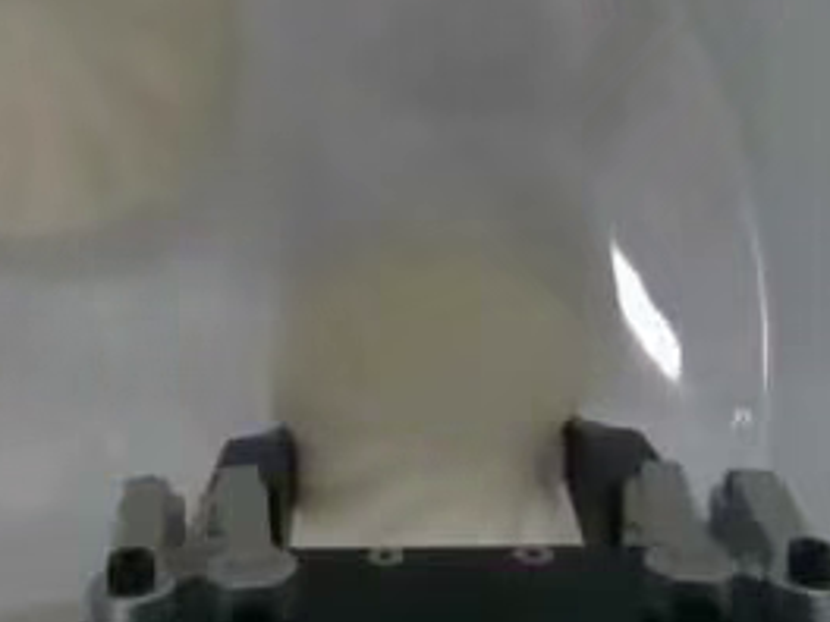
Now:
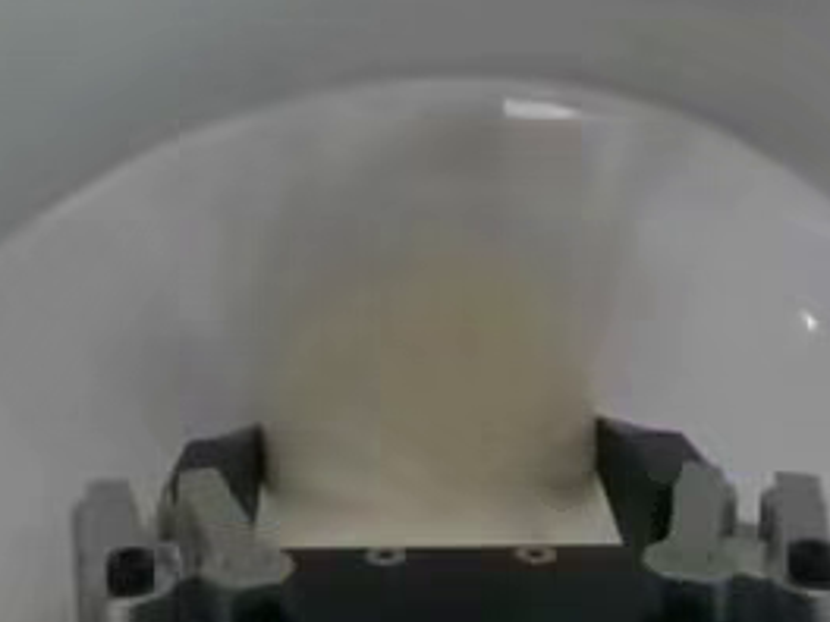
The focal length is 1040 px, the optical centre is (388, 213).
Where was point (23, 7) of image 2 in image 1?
out of view
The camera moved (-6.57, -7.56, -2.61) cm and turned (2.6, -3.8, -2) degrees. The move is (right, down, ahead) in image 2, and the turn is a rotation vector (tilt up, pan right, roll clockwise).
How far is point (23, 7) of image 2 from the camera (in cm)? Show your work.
Match in image 1: out of view, so can't triangulate
Depth by eye ~ 22.7 cm
